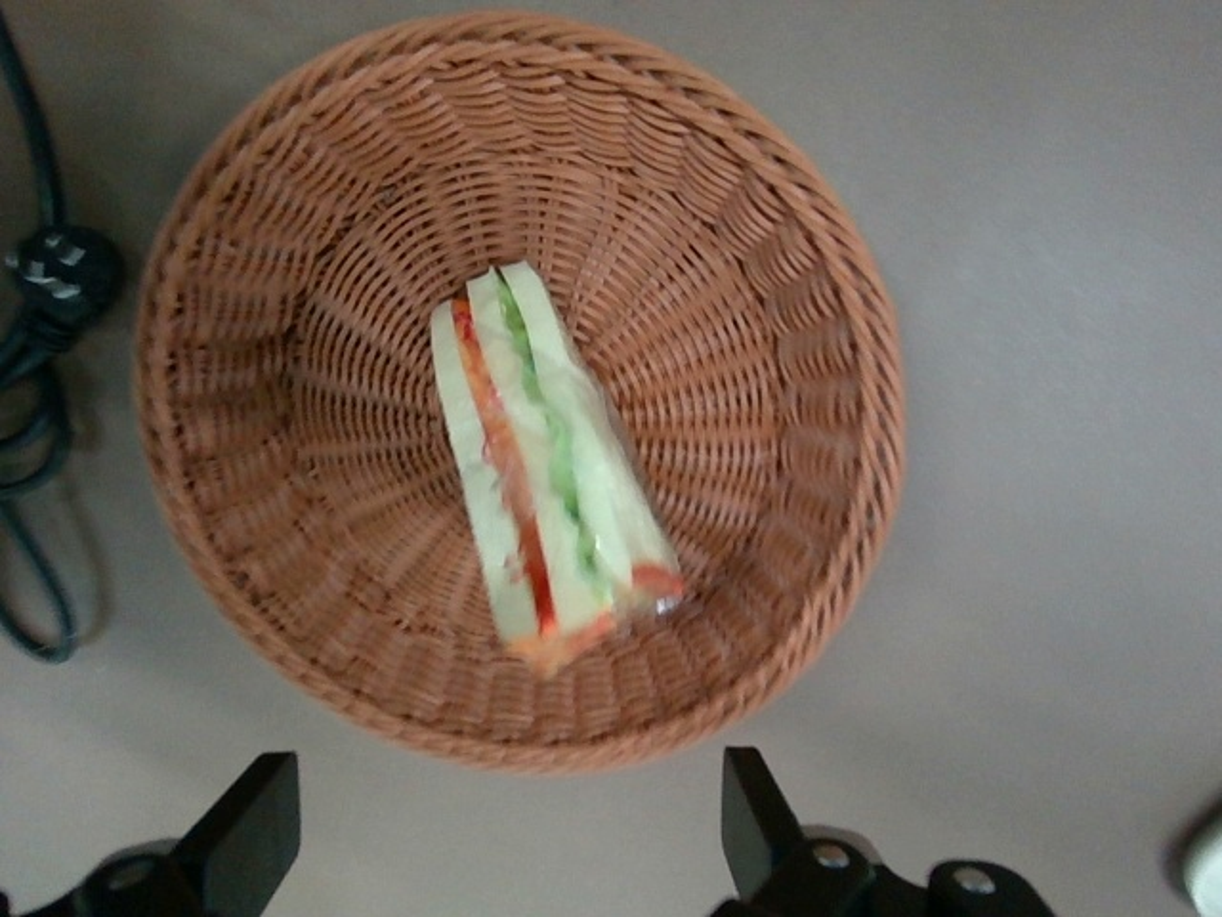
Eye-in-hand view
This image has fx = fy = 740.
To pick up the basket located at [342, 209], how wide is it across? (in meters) 0.285m
